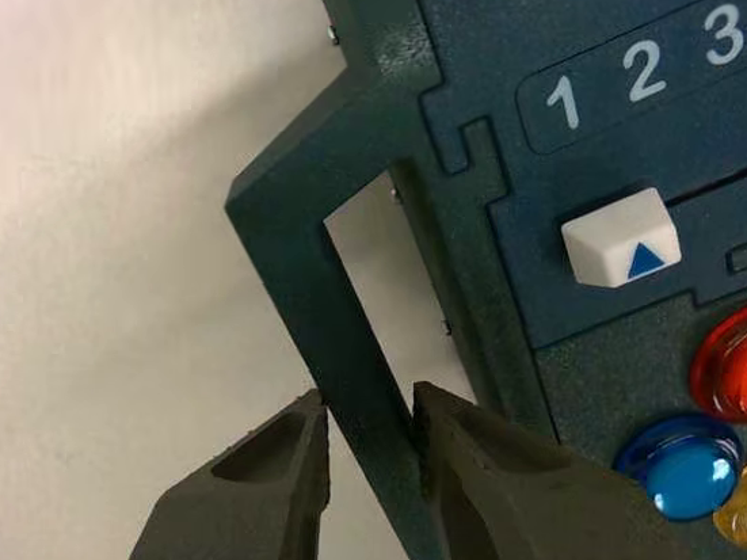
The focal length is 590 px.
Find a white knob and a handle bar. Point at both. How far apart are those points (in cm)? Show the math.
White knob: pixel (620, 237), depth ≈ 11.2 cm
Handle bar: pixel (354, 345), depth ≈ 12.5 cm
Offset in the image plane ≈ 5.5 cm
Depth offset = 12.5 - 11.2 = 1.3 cm
Straight-line distance = √(offset in the image plane² + depth offset²) = √(5.5² + 1.3²) = 5.7 cm
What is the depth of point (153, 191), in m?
0.197
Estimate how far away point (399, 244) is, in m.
0.209
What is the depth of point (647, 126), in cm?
11.2
